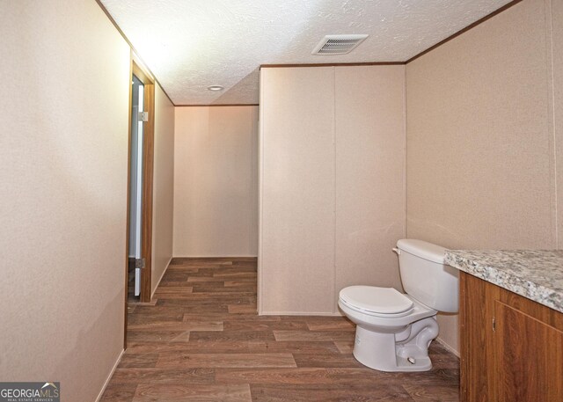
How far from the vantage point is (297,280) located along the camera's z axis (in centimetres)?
266

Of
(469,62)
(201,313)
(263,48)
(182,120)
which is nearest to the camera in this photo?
(469,62)

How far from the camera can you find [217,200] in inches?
175

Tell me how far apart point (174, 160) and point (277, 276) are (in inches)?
105

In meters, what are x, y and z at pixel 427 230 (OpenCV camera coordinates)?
(1.17, 0.23, 2.35)

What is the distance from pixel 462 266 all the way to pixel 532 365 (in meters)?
0.34

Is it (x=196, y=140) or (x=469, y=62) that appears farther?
(x=196, y=140)

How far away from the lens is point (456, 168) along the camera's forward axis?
2047 mm

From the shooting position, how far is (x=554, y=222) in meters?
1.43

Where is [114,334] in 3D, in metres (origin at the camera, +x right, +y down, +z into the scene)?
(-1.07, 0.86, 1.89)

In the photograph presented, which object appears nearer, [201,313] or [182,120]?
[201,313]

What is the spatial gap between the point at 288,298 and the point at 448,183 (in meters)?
1.62

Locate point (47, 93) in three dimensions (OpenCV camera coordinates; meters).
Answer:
(-0.91, -0.42, 1.15)

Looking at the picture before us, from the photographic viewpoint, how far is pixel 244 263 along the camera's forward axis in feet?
13.9

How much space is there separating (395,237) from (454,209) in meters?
0.65

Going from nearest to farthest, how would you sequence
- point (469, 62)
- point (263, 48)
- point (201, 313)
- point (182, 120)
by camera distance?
point (469, 62) → point (263, 48) → point (201, 313) → point (182, 120)

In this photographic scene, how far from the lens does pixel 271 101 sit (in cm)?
264

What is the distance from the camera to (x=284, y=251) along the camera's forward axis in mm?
2658

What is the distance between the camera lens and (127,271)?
7.02ft

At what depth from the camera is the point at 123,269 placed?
2.05 meters

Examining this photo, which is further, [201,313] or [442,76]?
[201,313]

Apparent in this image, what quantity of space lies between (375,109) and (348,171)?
1.95 ft

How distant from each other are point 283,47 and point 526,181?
1821 millimetres
